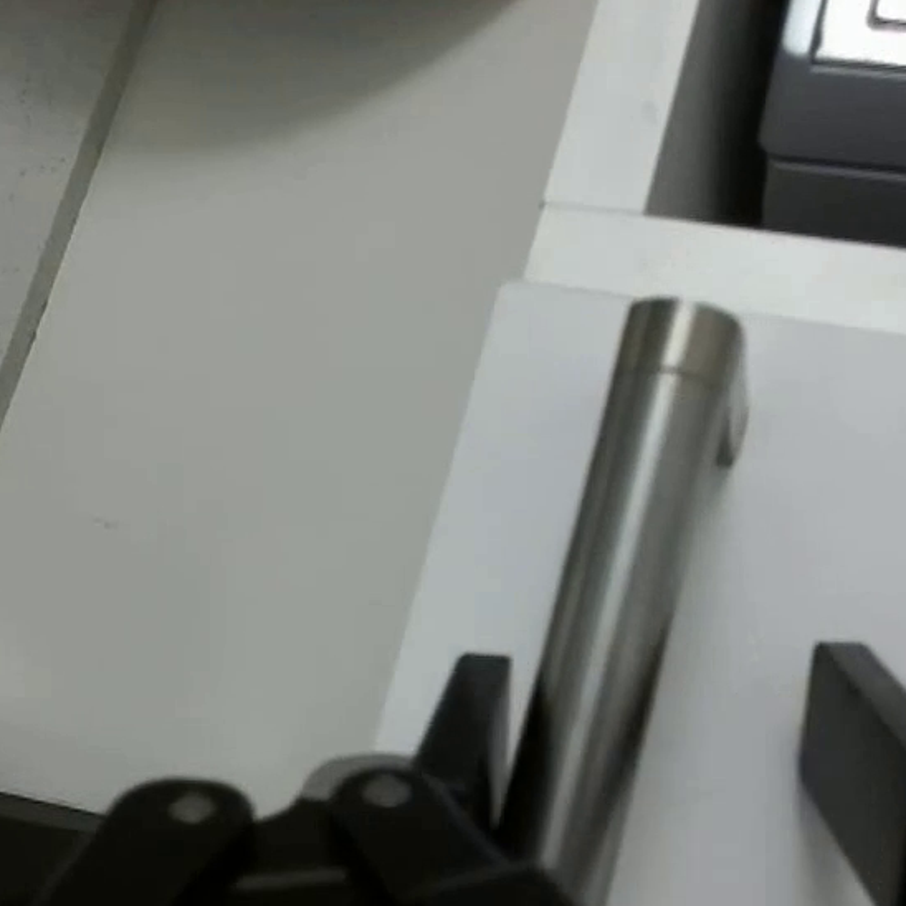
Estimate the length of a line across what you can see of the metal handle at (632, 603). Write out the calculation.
True span ≈ 1.7 cm
Edges: (557, 585), (674, 614)
Span in the image = √((674 - 557)² + (614 - 585)²) = 121 px
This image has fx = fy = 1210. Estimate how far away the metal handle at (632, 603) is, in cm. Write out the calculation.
Depth = focal length × true span / span in the image = 1210 × 1.7 / 121 = 17.0 cm
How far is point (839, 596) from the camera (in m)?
0.188
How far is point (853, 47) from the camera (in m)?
0.209
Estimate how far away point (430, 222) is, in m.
0.723
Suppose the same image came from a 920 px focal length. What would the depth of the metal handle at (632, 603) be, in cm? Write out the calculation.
Depth = focal length × true span / span in the image = 920 × 1.7 / 121 = 12.9 cm
